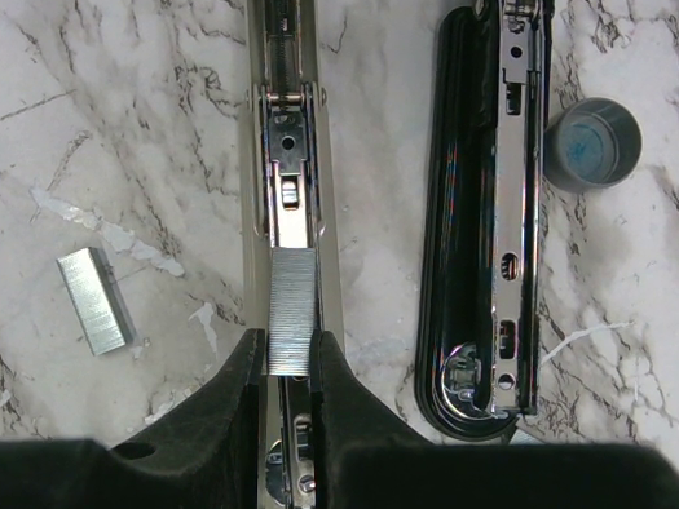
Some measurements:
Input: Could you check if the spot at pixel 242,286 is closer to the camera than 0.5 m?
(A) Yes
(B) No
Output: (A)
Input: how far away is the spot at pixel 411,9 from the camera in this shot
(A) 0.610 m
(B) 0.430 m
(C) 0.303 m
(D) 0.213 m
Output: (D)
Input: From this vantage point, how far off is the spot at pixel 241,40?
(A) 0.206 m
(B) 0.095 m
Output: (A)
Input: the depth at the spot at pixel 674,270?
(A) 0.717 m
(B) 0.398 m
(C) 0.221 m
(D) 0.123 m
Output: (C)
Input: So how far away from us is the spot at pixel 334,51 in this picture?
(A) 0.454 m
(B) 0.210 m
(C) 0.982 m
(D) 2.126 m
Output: (B)
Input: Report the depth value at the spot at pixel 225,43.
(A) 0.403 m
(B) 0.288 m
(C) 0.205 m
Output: (C)
